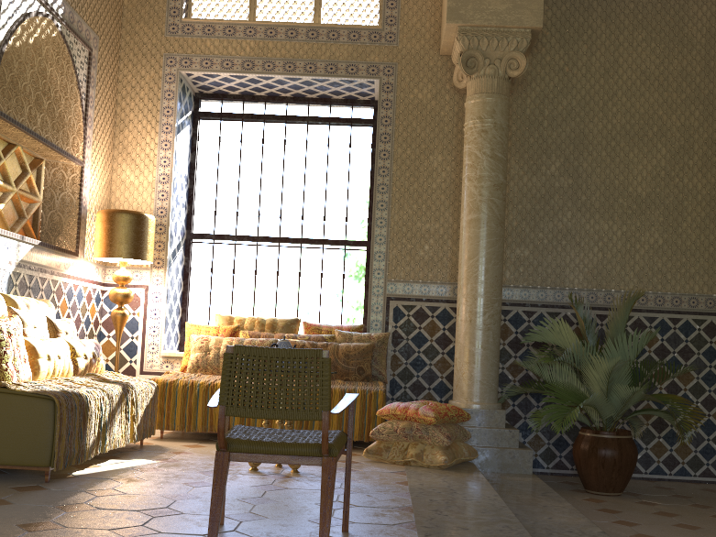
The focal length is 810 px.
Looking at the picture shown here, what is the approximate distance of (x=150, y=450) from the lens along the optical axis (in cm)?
875

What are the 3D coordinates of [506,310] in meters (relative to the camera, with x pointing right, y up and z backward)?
(2.03, -0.57, -11.08)

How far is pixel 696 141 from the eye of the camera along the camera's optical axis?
11.2 m

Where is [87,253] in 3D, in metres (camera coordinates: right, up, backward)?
(-3.52, 0.19, -10.62)

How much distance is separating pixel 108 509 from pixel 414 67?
7.76 meters

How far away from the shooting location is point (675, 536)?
290 inches

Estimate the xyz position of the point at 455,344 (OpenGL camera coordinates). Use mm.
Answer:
(1252, -976, -10411)

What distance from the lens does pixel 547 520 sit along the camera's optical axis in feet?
22.7

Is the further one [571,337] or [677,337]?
[677,337]

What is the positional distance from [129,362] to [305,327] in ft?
8.17

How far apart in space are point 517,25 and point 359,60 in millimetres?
2298

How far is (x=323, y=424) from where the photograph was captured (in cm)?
465

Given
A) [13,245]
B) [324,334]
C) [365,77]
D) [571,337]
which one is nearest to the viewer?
[13,245]

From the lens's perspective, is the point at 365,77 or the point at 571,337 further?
the point at 365,77

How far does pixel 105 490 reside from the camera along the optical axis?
250 inches

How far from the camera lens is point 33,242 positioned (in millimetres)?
8934

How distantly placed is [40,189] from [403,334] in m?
4.96

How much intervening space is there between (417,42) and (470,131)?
5.96 feet

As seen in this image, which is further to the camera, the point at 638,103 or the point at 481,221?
the point at 638,103

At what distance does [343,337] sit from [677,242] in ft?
15.6

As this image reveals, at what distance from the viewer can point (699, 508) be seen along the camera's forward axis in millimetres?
8872

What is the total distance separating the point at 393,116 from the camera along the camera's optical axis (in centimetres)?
1138

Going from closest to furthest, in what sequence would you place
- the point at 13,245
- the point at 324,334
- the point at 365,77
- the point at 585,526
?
the point at 585,526
the point at 13,245
the point at 324,334
the point at 365,77
